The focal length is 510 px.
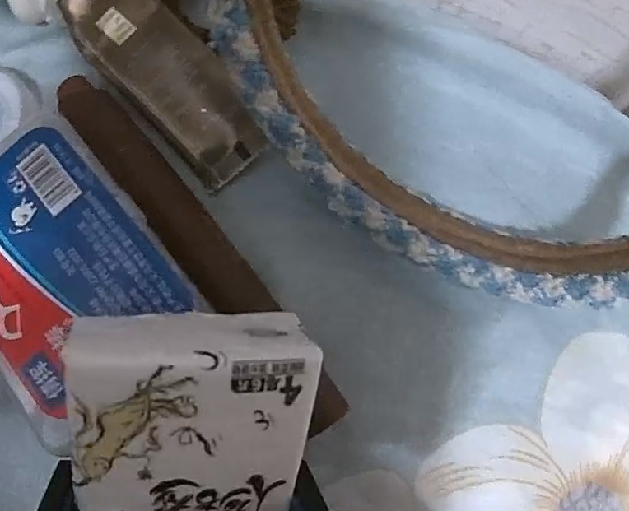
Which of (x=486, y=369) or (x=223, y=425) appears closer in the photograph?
(x=223, y=425)

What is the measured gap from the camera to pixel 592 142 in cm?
14.7

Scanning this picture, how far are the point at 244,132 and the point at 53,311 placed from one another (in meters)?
0.062

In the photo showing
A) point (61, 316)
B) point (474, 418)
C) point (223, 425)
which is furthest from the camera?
point (474, 418)

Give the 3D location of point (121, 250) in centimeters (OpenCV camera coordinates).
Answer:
(-4.2, -0.2, 10.6)

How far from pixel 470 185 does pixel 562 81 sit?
0.058 m

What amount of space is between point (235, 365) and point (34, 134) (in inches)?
3.13

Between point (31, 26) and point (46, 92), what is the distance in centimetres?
3.0

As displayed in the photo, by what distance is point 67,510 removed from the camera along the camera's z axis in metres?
0.077

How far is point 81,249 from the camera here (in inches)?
4.10

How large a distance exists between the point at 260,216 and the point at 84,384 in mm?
72

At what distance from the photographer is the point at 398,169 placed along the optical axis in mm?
138

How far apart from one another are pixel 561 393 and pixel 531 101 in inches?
3.41

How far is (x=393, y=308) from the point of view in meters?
0.131

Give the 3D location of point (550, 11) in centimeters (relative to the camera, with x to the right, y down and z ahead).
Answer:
(8.7, -8.6, 14.9)

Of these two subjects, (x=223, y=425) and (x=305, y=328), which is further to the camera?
(x=305, y=328)

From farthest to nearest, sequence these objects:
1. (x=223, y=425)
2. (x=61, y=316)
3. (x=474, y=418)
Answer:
1. (x=474, y=418)
2. (x=61, y=316)
3. (x=223, y=425)

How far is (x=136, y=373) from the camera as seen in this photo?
7.3 cm

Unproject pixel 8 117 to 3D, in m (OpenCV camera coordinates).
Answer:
(-0.088, -0.046, 0.130)

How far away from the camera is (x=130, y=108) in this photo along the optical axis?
127 mm

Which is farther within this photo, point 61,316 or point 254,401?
point 61,316

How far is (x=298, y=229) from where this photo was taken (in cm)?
13.3

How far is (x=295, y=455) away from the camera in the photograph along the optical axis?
0.086 meters
